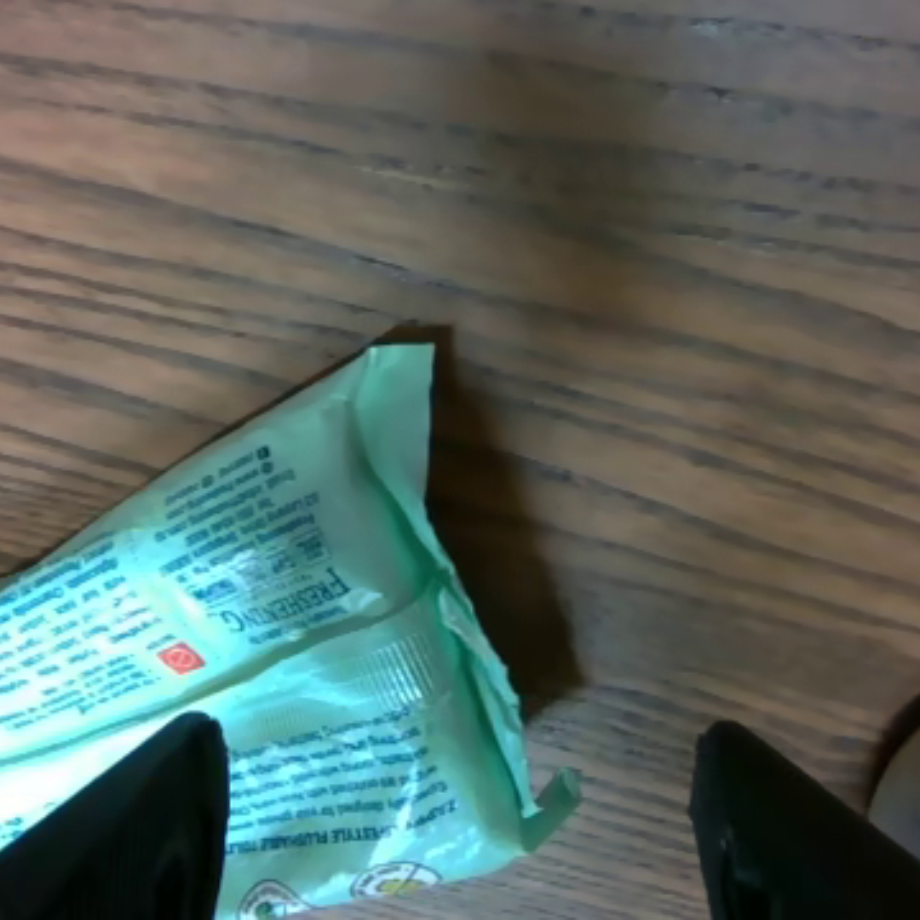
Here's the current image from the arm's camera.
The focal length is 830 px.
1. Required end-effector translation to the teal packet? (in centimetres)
left by 3.2, then up by 0.2, then forward by 2.9
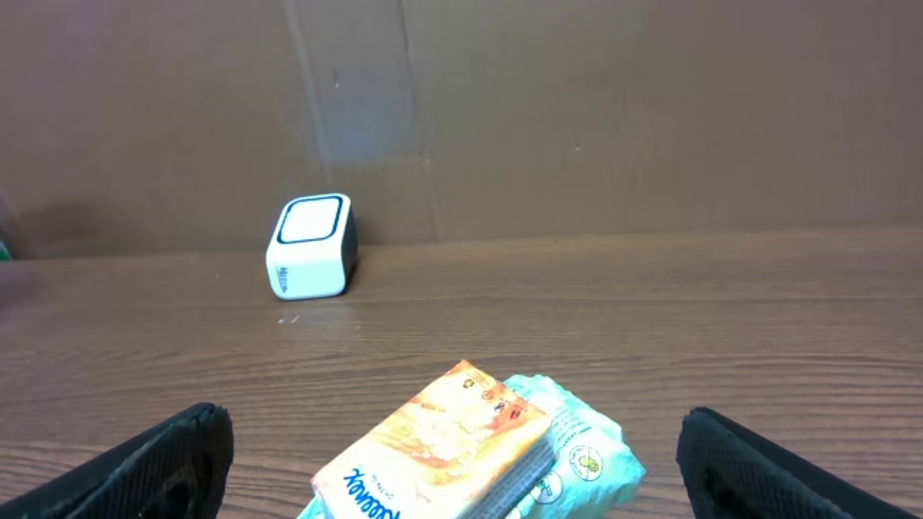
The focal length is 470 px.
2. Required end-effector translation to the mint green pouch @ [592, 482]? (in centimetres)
right by 4.8, then down by 7.2, then forward by 4.7
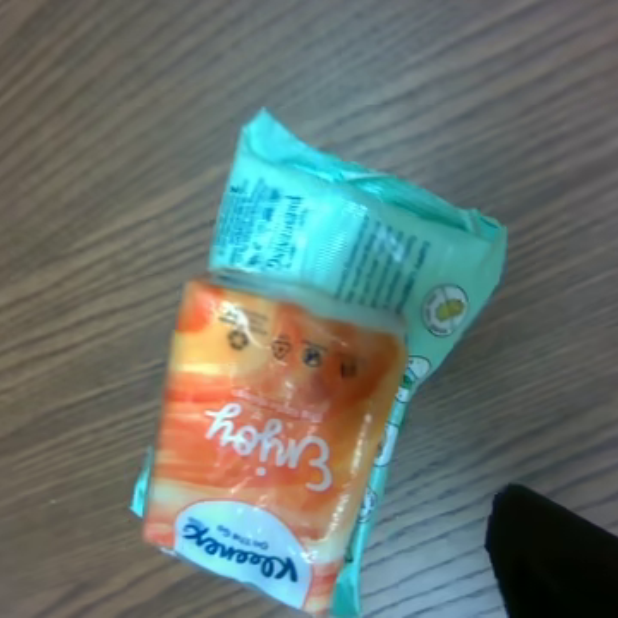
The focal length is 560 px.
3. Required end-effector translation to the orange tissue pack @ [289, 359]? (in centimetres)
right by 1.3, then up by 0.9, then forward by 3.7
